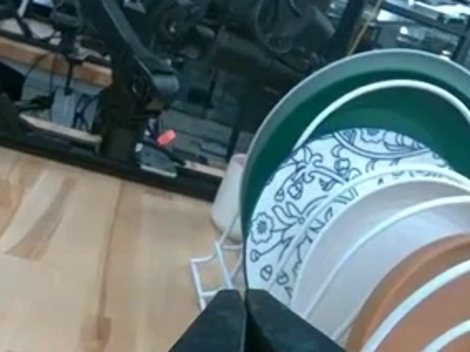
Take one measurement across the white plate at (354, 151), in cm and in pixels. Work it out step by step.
Real size ≈ 17.0 cm
Edges: (244, 263), (399, 135)
Apparent size = √((399 - 244)² + (263 - 135)²) = 201 px
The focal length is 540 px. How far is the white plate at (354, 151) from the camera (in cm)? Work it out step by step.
Depth = focal length · real size / apparent size = 540 · 17.0 / 201 = 45.7 cm
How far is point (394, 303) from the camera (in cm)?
30.2
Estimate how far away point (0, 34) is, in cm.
203.8
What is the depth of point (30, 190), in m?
0.61
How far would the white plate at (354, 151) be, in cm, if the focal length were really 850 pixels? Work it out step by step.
Depth = focal length · real size / apparent size = 850 · 17.0 / 201 = 71.9 cm
